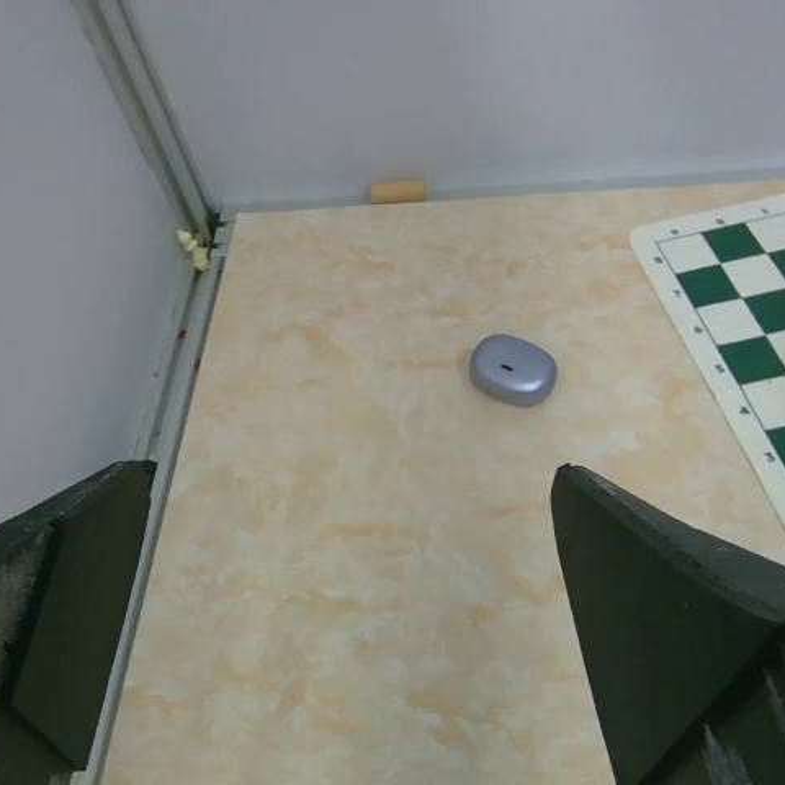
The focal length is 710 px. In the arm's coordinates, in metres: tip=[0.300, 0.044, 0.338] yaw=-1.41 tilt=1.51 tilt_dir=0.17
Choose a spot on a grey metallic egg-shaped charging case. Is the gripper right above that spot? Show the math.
Grey metallic egg-shaped charging case: at (512, 367)
Where the gripper would land: (440, 756)
Offset right in the image ≈ 0.072 m
Offset up in the image ≈ 0.246 m
Image right, in the arm's axes = (cos(yaw), sin(yaw)) = (cos(-1.41), sin(-1.41)) = (0.160, -0.987)
Image up, in the arm's axes = (-sin(yaw), cos(yaw)) = (0.987, 0.160)
Move = offset right × image right + offset up × image up = 0.072 × (0.160, -0.987) + 0.246 × (0.987, 0.160) = (0.254, -0.032) m
Goal = tip + move = (0.300, 0.044) + (0.254, -0.032) = (0.554, 0.012) m
Length of the move = √(0.254² + (-0.032)²) = 0.256 m
Lined up (within 0.02 m)? 0.256 ≥ 0.02, so no
